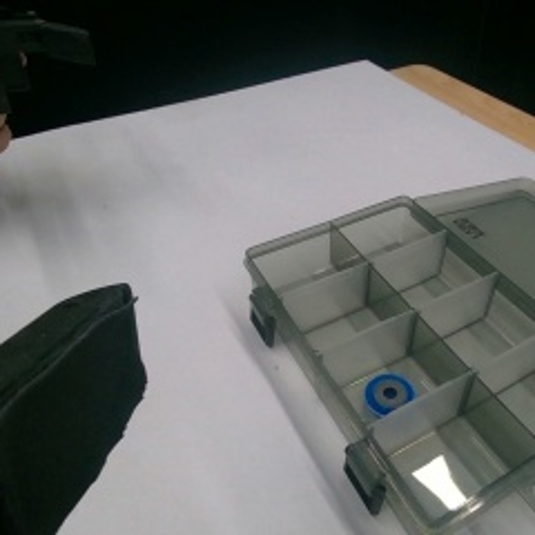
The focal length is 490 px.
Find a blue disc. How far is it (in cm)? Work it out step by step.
Position in the image: (388, 388)
Opposite edges: (366, 403), (409, 381)
Size in pixels = √((409 − 366)² + (403 − 381)²) = 48 px
Actual size ≈ 2.9 cm
Depth = focal length × actual size ÷ size in pixels = 490 × 2.9 ÷ 48 = 29.6 cm
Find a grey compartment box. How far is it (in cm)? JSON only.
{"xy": [442, 273], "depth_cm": 35.4}
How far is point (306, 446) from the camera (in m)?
0.26
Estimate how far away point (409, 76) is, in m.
0.69
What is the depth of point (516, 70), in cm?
140.7
